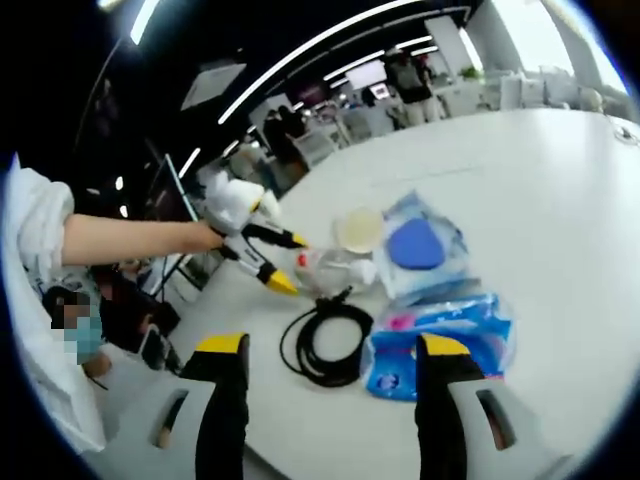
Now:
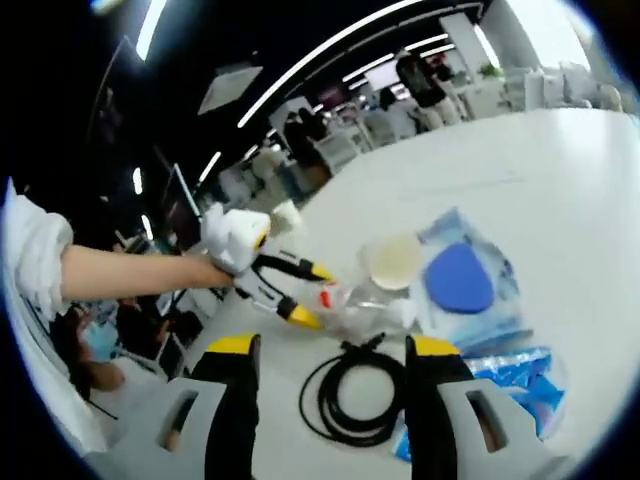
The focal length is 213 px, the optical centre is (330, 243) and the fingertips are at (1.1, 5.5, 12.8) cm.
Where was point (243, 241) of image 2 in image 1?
[243, 200]
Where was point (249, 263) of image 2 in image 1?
[242, 225]
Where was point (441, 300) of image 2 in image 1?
[400, 261]
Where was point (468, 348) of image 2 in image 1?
[420, 293]
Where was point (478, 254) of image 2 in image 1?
[433, 226]
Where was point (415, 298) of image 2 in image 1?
[378, 260]
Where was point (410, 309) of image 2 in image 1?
[370, 267]
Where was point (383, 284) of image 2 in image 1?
[350, 248]
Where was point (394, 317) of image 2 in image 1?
[359, 274]
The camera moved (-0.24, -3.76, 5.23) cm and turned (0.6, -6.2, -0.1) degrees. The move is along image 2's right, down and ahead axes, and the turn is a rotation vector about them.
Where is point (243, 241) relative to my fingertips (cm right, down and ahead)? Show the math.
Match in image 1: (243, 200)
Lens distortion: too large to triangulate
Depth by eye ≈ 22.4 cm
Right of the camera ≈ -9.7 cm
Down from the camera ≈ -0.3 cm
Offset = (right, down, depth) - fingertips = (-9.7, -0.3, 22.4) - (1.1, 5.5, 12.8) = (-10.8, -5.8, 9.6) cm
Between the fingers? no
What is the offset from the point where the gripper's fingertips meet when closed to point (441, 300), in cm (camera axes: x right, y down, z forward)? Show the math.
Match in image 1: (400, 261)
Lens distortion: too large to triangulate
Depth by eye ≈ 20.6 cm
Right of the camera ≈ 12.3 cm
Down from the camera ≈ 6.3 cm
Offset = (right, down, depth) - fingertips = (12.3, 6.3, 20.6) - (1.1, 5.5, 12.8) = (11.2, 0.8, 7.8) cm
Between the fingers? no
